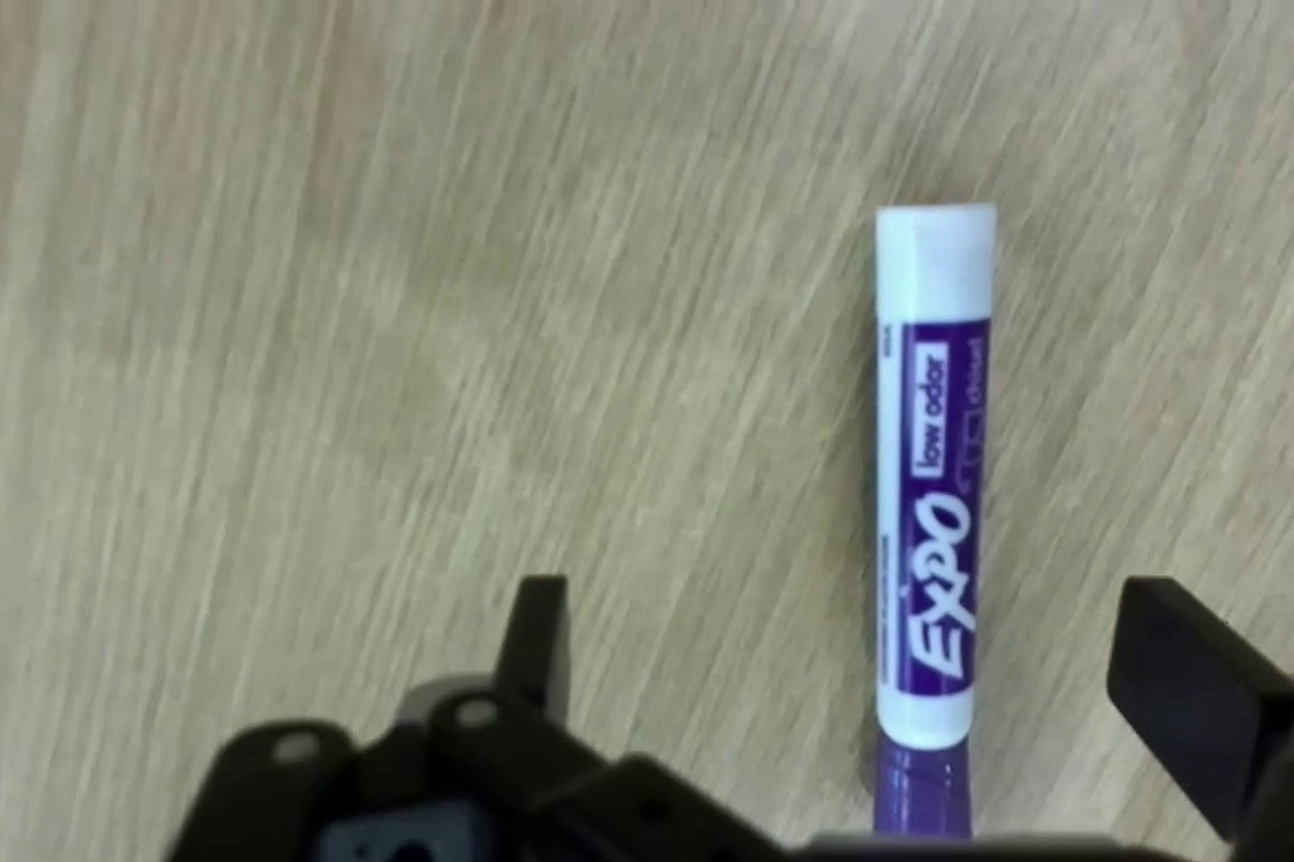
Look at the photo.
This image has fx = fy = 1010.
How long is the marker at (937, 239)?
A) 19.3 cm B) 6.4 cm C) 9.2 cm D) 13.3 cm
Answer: C
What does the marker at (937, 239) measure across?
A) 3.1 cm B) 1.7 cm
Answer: B
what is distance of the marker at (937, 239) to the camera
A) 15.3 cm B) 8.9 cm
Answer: A
